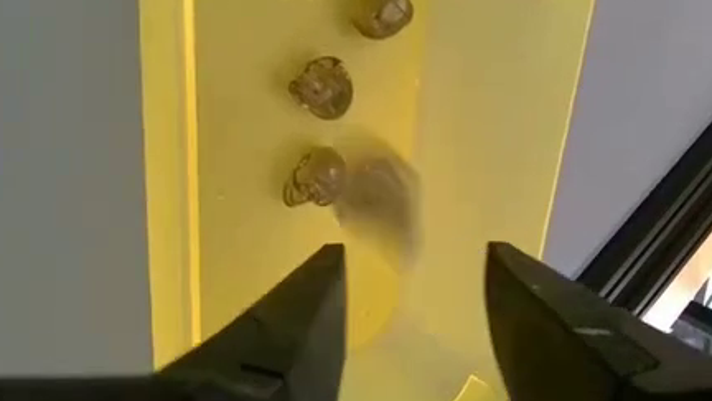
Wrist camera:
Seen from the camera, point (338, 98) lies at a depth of 7.4 in.
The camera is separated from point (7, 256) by 6.2 in.
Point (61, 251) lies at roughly 6.5 in from the camera.
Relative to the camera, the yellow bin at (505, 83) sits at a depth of 7.3 in.
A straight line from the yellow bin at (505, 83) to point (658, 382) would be 5.6 in long.
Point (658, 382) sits 2.2 in from the camera.
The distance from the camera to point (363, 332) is 9.7 in.
